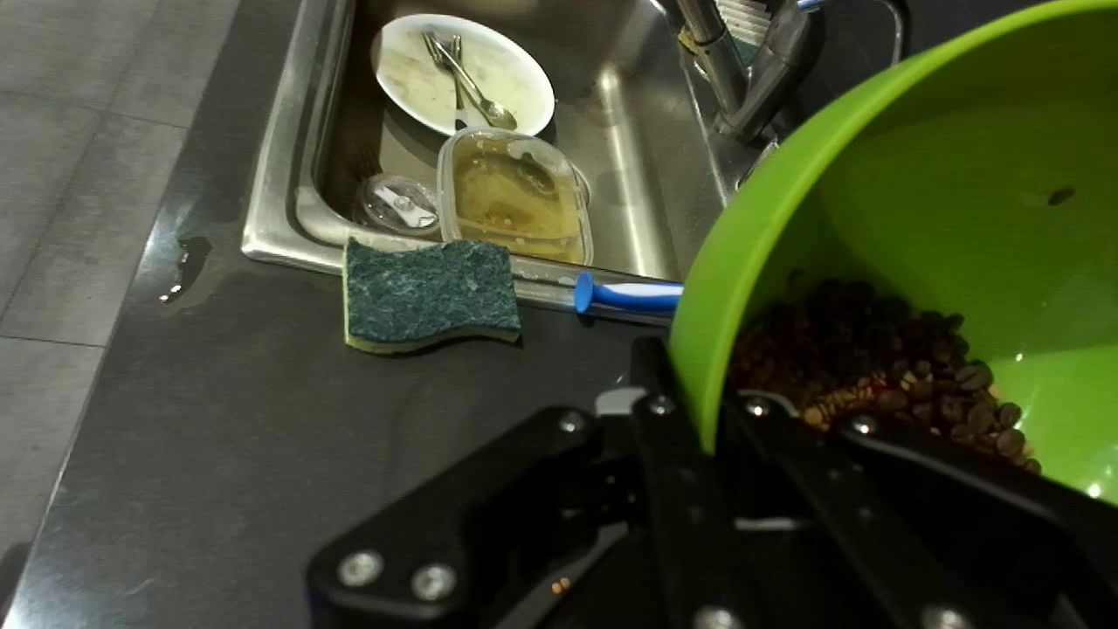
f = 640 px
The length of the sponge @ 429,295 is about 4.2 inches.
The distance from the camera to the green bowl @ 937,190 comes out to 8.3 inches.
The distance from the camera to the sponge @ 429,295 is 15.7 inches.
